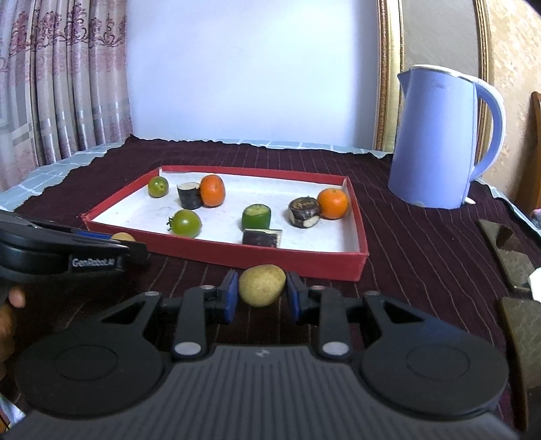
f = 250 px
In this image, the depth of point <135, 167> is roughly 52.9 centimeters.
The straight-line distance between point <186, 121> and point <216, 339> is 109.0 centimeters.
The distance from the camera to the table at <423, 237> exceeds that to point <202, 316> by 19.5 centimeters.
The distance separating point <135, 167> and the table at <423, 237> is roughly 58.1 centimeters.
